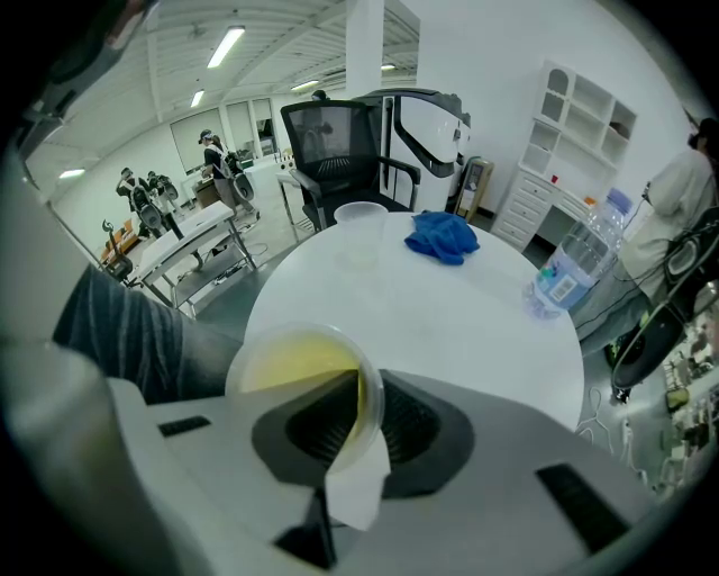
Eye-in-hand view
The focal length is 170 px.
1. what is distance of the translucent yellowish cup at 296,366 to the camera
About 4.7 in.
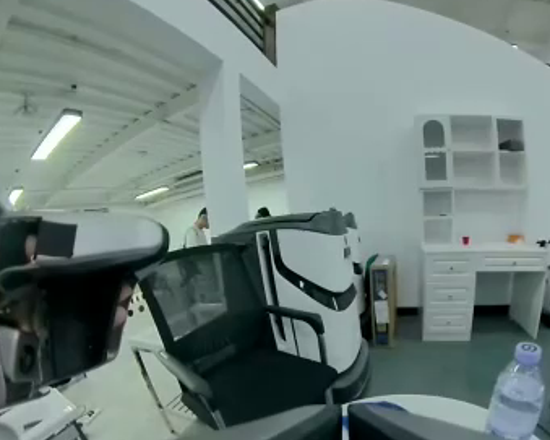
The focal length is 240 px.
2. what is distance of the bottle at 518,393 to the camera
About 5.4 in.
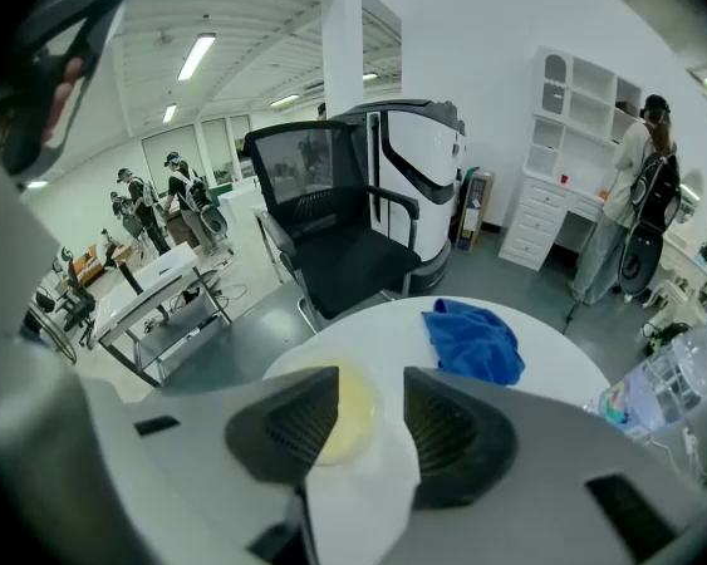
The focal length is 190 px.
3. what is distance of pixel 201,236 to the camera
About 90.0 in.
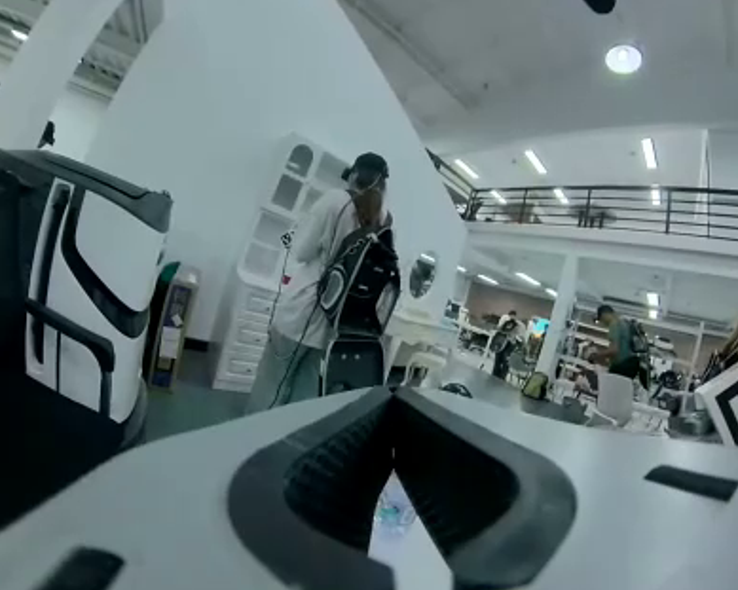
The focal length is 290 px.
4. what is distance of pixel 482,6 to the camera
About 120.4 in.
